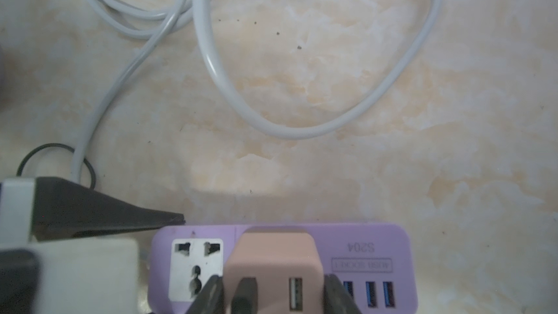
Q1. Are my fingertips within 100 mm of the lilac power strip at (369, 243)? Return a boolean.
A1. true

